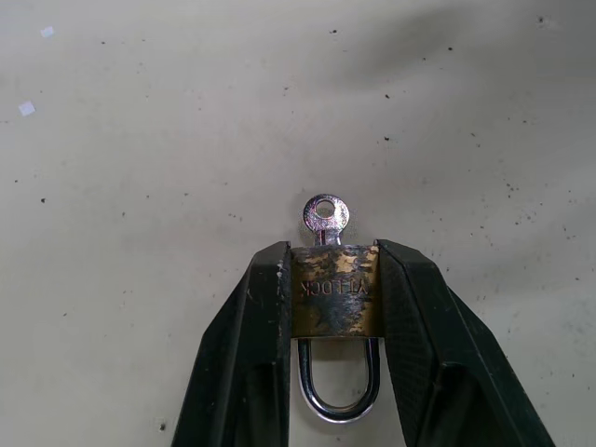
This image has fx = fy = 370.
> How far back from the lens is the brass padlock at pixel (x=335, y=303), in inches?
Approximately 3.5 inches
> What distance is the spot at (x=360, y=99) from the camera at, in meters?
Approximately 0.125 meters
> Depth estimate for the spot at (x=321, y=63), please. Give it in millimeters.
Approximately 130 millimeters
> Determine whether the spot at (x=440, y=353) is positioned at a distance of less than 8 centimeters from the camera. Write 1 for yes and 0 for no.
1
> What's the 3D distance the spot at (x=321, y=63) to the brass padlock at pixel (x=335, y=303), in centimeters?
Approximately 8.7 centimeters
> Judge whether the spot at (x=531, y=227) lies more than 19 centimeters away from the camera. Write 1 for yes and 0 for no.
0
